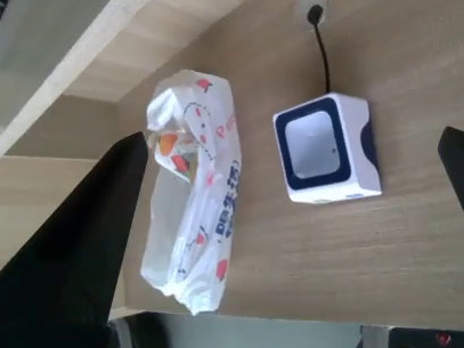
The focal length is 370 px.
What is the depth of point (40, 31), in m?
0.443
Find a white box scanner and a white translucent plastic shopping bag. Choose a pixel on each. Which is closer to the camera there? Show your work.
White box scanner: at (323, 128), depth ≈ 39.6 cm
White translucent plastic shopping bag: at (190, 113), depth ≈ 48.8 cm
Compare the depths: 39.6 < 48.8
Closer to the camera: white box scanner
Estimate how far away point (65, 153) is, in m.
0.766
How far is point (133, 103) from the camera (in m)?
0.797
